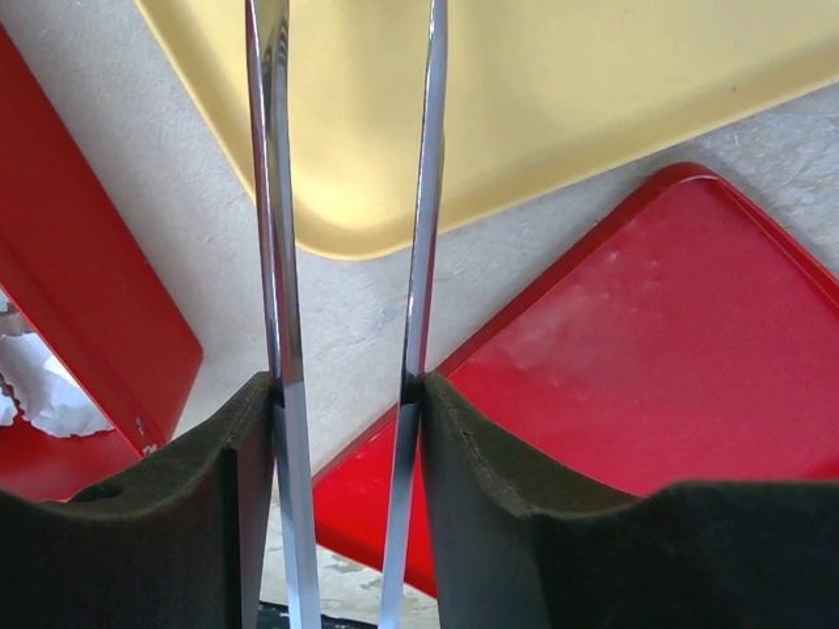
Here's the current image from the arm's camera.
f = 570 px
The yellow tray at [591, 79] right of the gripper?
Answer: yep
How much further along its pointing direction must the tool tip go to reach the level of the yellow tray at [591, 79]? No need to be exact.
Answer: approx. 9 centimeters
